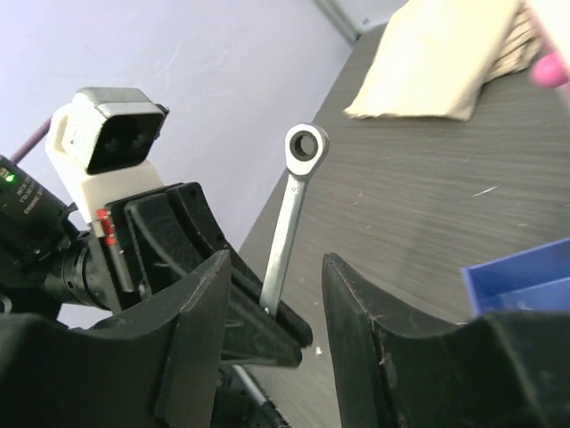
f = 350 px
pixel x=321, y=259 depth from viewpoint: 0.552m
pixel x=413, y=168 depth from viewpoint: 0.497m
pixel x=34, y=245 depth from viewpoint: 0.219m
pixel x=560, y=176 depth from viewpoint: 0.352m
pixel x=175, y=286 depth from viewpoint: 0.104m
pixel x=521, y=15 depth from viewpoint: 0.432m
